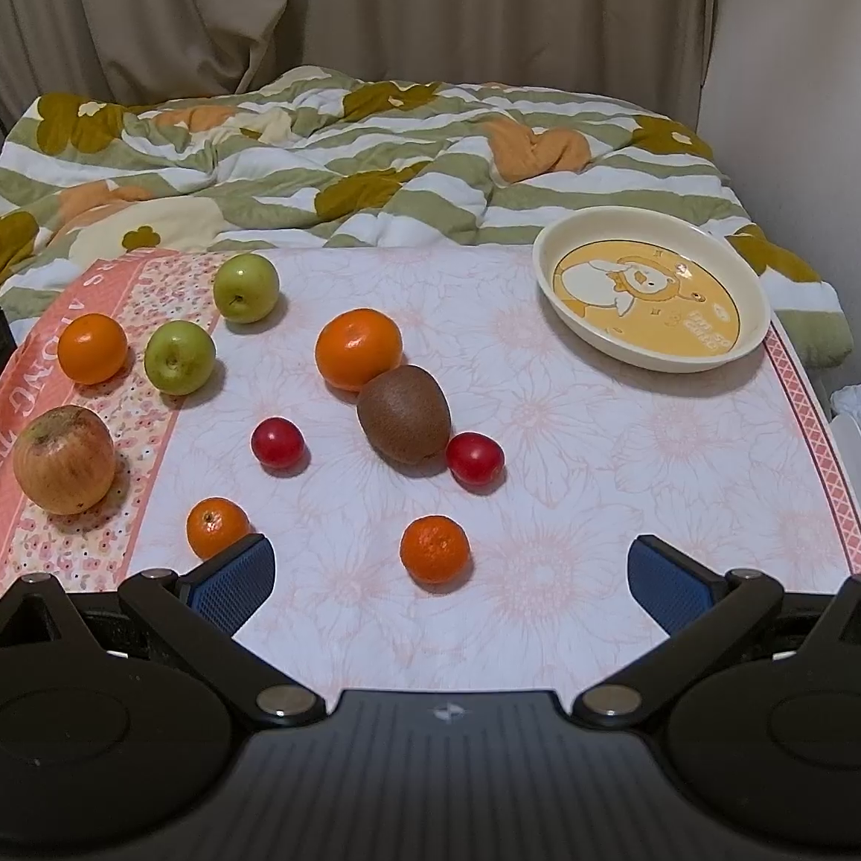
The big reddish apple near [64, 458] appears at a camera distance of 0.27 metres.
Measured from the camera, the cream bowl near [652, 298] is 0.44 metres away.
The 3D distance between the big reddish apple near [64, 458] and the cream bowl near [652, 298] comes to 0.45 metres.
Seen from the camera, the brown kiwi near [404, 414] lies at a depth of 0.32 metres.
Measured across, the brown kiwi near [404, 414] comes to 0.05 metres.
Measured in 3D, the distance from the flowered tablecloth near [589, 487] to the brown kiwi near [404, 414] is 0.12 metres.
